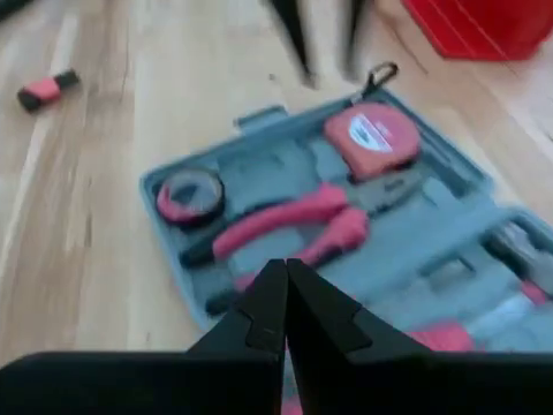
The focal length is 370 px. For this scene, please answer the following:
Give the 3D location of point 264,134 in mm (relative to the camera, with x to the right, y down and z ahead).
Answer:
(-9, -54, 275)

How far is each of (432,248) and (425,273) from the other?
1.6 centimetres

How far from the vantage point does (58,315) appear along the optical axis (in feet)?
0.688

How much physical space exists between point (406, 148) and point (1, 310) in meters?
0.280

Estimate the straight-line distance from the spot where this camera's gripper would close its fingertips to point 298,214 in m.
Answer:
0.132

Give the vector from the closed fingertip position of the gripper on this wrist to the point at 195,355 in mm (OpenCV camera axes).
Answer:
(-9, -5, -75)

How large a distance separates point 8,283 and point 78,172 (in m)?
0.094

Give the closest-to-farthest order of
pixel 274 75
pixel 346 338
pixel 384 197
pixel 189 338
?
pixel 346 338, pixel 189 338, pixel 384 197, pixel 274 75

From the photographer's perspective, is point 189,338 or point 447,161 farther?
point 447,161

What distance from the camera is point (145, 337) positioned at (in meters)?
0.204

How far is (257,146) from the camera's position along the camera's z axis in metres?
0.275

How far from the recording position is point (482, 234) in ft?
0.772

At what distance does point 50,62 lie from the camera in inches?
14.30

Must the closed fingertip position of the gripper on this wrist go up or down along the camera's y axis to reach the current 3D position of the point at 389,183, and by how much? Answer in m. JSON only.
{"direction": "up", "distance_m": 0.035}

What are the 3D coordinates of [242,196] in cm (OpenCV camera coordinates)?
(-2.3, -0.7, 25.1)

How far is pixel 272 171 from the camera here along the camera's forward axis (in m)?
0.267

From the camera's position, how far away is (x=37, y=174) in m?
0.274

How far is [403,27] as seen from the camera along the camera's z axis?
0.402m

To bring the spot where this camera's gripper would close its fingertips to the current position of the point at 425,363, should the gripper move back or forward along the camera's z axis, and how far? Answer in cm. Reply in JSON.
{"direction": "back", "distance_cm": 7.2}

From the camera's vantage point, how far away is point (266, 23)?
40.6 cm

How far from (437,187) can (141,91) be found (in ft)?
0.857

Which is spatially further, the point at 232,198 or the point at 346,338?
the point at 232,198

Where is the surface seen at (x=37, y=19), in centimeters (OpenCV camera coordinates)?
(-28.3, -22.3, 41.9)

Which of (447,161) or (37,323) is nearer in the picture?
(37,323)

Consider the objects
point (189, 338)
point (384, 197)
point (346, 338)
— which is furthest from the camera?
point (384, 197)

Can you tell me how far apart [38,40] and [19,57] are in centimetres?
3.2

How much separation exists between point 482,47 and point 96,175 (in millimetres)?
367
